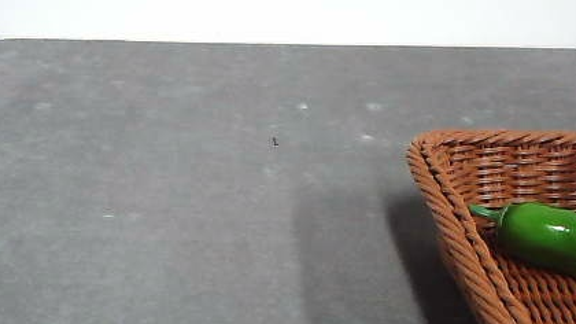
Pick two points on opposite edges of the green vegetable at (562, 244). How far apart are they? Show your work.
True size ≈ 3.1 cm
Edge pixels: (555, 270), (573, 211)
Size in the image = √((573 - 555)² + (270 - 211)²) = 62 px
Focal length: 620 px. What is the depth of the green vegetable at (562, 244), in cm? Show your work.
Depth = focal length × true size / size in the image = 620 × 3.1 / 62 = 31.0 cm
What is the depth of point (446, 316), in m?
0.322
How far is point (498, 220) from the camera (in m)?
0.335
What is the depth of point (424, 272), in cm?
35.5
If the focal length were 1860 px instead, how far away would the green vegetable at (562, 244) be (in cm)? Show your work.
Depth = focal length × true size / size in the image = 1860 × 3.1 / 62 = 93.0 cm
